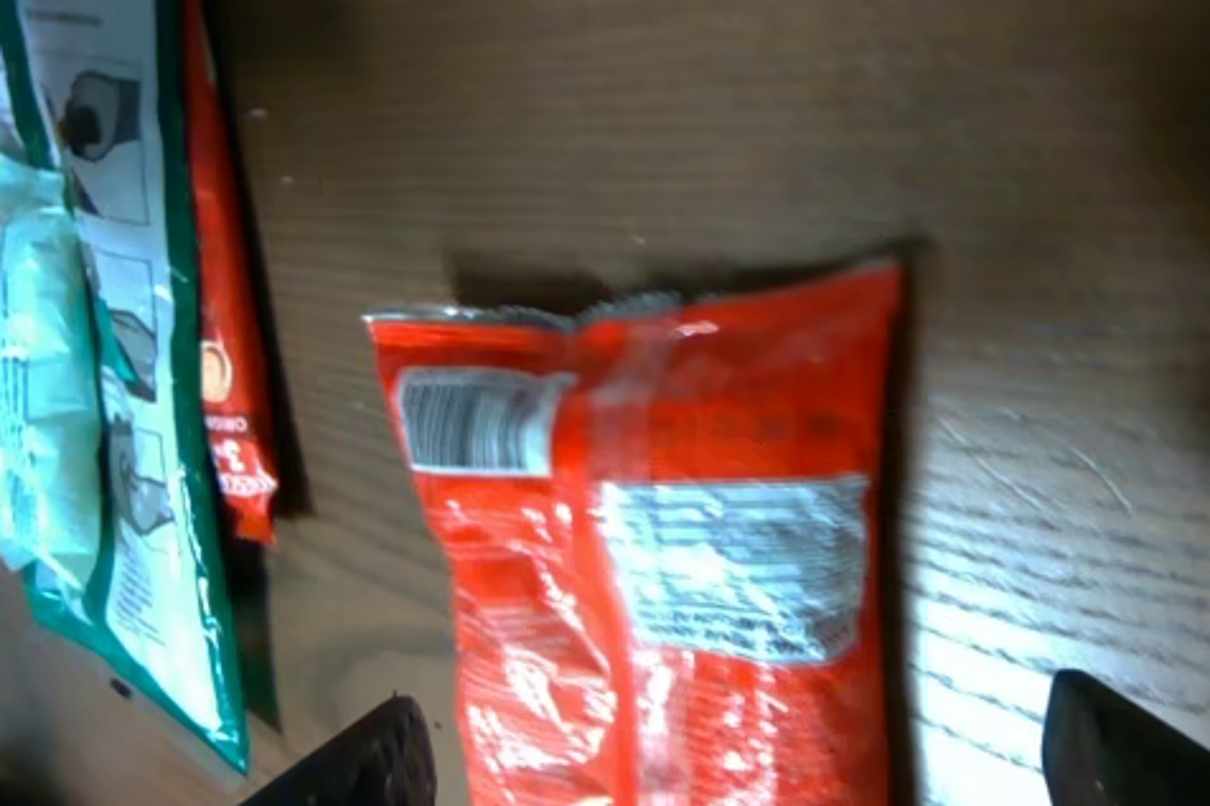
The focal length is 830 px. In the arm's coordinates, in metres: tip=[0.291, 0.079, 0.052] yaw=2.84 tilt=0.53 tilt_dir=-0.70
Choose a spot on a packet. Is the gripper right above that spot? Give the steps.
Packet: pixel (8, 423)
Going straight down, the gripper lands at: (847, 616)
Error right in the picture: about -0.260 m
Error up in the picture: about 0.007 m
Picture right, in the arm's axes = (cos(yaw), sin(yaw)) = (cos(2.84), sin(2.84)) = (-0.955, 0.297)
Picture up, in the arm's axes = (-sin(yaw), cos(yaw)) = (-0.297, -0.955)
Move = error right * picture right + error up * picture up = -0.260 * (-0.955, 0.297) + 0.007 * (-0.297, -0.955) = (0.246, -0.084) m
Goal = tip + move = (0.291, 0.079) + (0.246, -0.084) = (0.537, -0.005) m
Length of the move = sqrt(0.246^2 + (-0.084)^2) = 0.260 m
Lined up (within 0.02 m)? 0.260 >= 0.02, so no
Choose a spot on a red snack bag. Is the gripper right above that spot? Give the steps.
Red snack bag: pixel (636, 441)
Going straight down, the gripper lands at: (847, 616)
Error right in the picture: about -0.033 m
Error up in the picture: about 0.026 m
Picture right, in the arm's axes = (cos(yaw), sin(yaw)) = (cos(2.84), sin(2.84)) = (-0.955, 0.297)
Picture up, in the arm's axes = (-sin(yaw), cos(yaw)) = (-0.297, -0.955)
Move = error right * picture right + error up * picture up = -0.033 * (-0.955, 0.297) + 0.026 * (-0.297, -0.955) = (0.024, -0.035) m
Goal = tip + move = (0.291, 0.079) + (0.024, -0.035) = (0.315, 0.044) m
Length of the move = sqrt(0.024^2 + (-0.035)^2) = 0.042 m
Lined up (within 0.02 m)? 0.042 >= 0.02, so no
